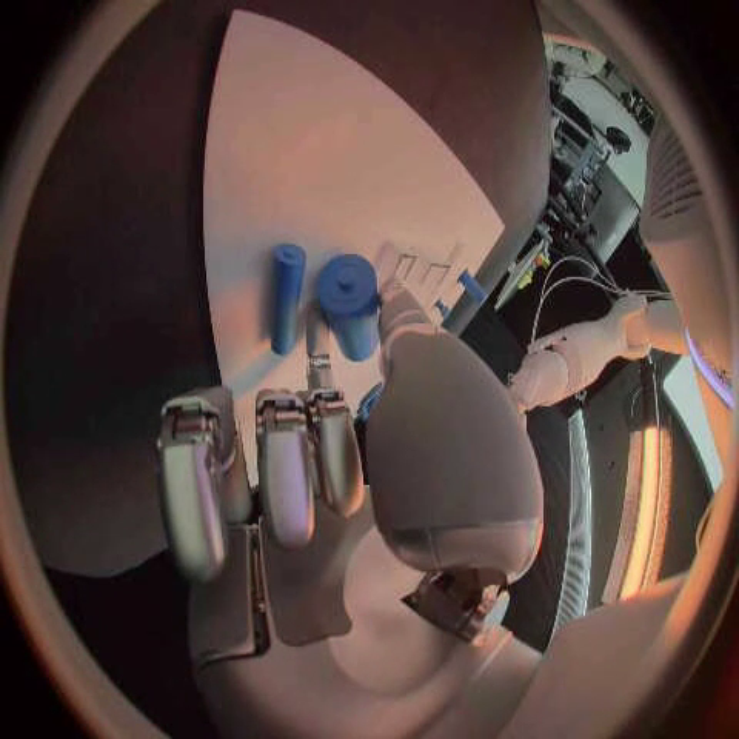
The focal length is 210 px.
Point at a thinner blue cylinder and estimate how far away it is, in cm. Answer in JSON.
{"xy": [288, 260], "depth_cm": 7.7}
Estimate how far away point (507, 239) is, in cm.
33.0
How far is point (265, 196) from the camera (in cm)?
6.4
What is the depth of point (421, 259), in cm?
14.2
